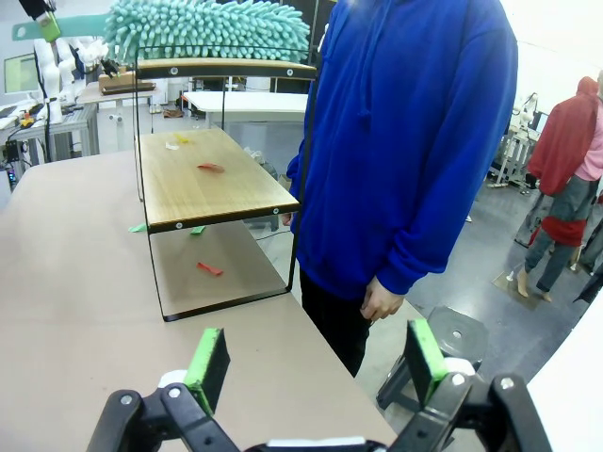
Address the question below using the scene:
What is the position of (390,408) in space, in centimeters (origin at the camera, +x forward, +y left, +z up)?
(120.1, -35.2, -69.1)

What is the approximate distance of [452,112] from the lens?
0.404 metres

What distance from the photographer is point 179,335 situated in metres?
0.436

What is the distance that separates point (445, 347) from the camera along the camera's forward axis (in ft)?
3.486

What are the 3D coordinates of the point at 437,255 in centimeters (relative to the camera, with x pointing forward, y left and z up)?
(49.8, -21.0, -3.2)

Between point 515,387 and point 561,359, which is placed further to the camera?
point 561,359

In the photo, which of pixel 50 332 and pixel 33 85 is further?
pixel 33 85

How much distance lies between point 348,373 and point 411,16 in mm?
504

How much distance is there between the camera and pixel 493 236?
2583 millimetres

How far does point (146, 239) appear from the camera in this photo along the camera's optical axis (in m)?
0.616

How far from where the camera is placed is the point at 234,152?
24.11 inches

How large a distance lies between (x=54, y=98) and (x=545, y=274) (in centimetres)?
347.3

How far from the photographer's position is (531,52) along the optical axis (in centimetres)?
394.9

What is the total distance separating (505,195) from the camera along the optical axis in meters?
3.588

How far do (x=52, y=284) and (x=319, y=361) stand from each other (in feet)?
1.509

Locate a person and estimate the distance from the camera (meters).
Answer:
[415,141], 0.454 meters

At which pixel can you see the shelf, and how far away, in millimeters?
(212,198), 445 millimeters

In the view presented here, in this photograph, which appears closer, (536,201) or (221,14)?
(221,14)

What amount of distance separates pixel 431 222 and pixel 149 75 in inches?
16.30
